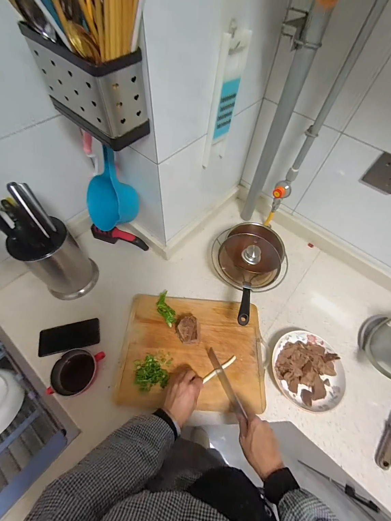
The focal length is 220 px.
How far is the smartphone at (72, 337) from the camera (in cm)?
65.6
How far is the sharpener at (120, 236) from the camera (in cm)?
80.9
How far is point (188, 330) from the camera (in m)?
0.62
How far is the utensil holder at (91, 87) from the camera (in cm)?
39.5
